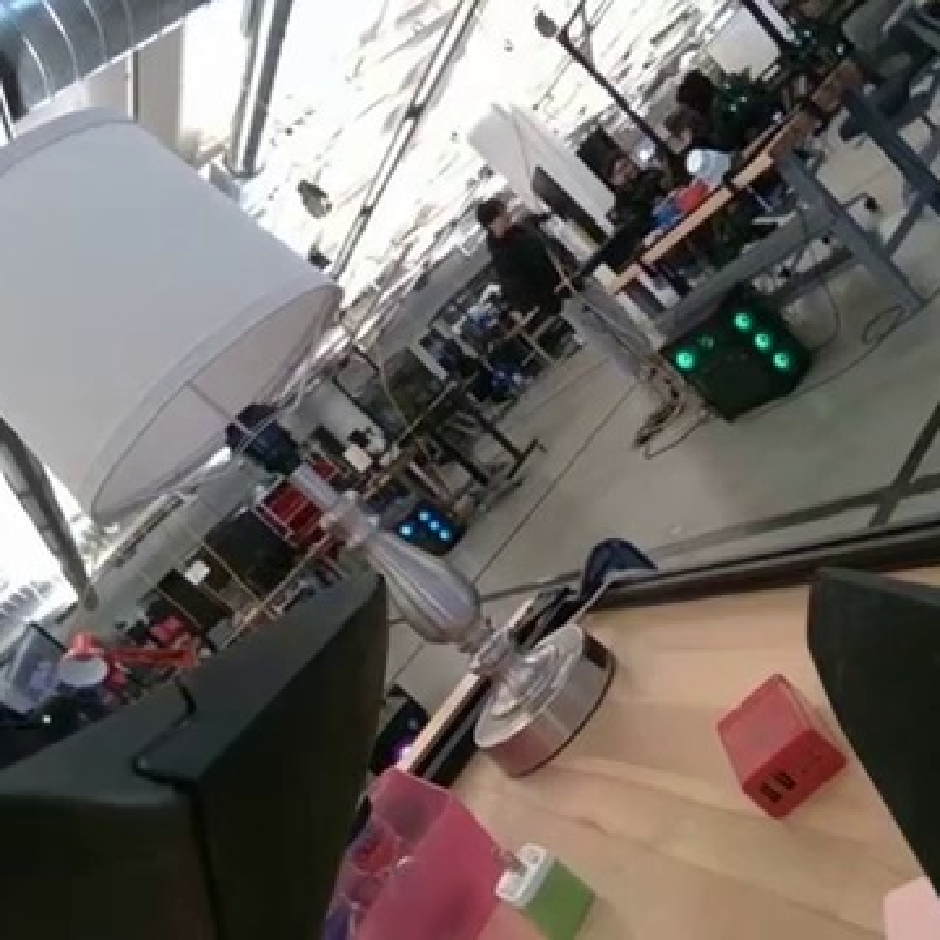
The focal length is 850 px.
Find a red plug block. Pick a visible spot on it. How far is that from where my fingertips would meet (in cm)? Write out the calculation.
Where the fingertips would meet: at (614, 611), depth ≈ 10.9 cm
Red plug block: at (784, 758), depth ≈ 39.3 cm
Ahead = object depth - fingertip depth = 39.3 - 10.9 = 28.4 cm
Right of the fingertips ≈ 10.7 cm
Down from the fingertips ≈ 11.7 cm
Total distance = √(ahead² + right² + down²) = √(28.4² + 10.7² + 11.7²) = 32.5 cm
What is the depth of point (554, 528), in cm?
467.5
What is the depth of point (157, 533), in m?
4.520
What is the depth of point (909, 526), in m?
0.467
